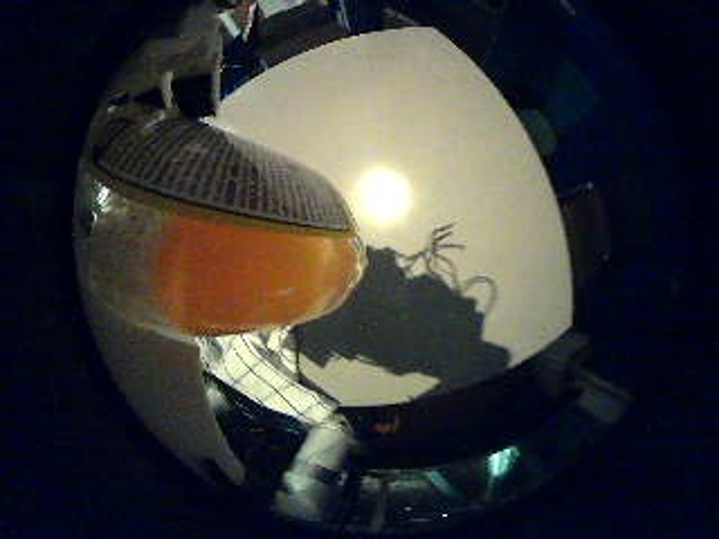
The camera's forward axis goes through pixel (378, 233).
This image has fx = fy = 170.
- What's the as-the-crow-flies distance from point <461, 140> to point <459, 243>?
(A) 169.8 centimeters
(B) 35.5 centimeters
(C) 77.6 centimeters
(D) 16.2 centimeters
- D
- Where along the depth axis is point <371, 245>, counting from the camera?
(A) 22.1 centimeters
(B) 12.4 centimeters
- A
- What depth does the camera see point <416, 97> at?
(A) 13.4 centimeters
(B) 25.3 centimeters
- B
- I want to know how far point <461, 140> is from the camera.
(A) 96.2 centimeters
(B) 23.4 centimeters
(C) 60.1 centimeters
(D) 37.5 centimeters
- B
